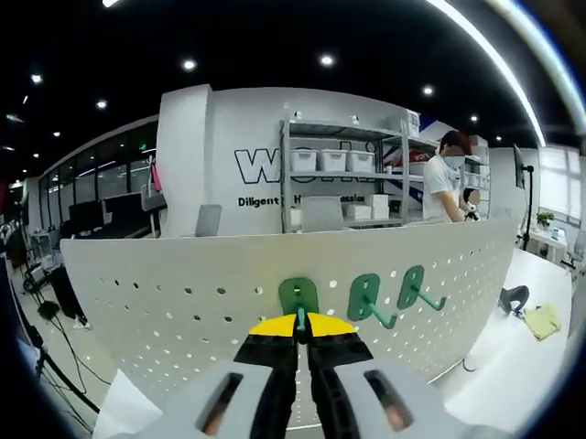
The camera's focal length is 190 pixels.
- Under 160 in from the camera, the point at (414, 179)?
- Yes
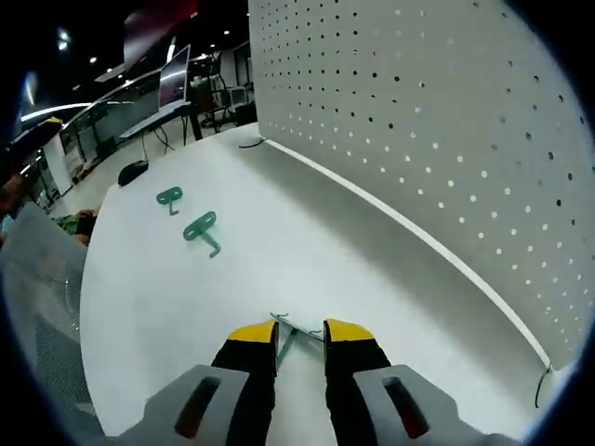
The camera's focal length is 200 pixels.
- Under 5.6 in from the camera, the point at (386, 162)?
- No
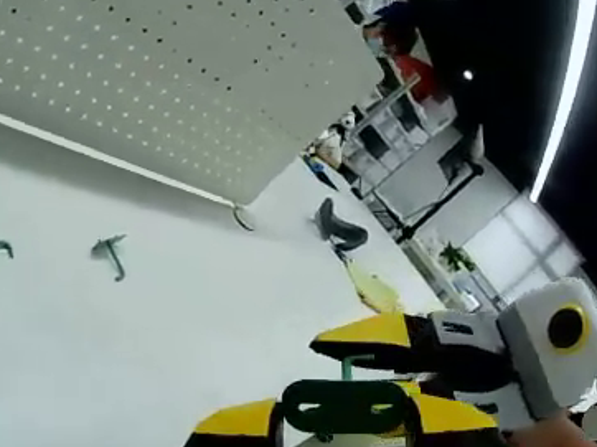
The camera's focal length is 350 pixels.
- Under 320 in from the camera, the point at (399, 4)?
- Yes
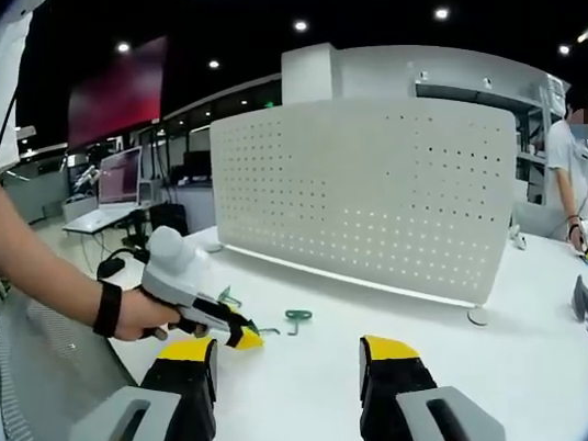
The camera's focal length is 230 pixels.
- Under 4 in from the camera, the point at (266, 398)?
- No
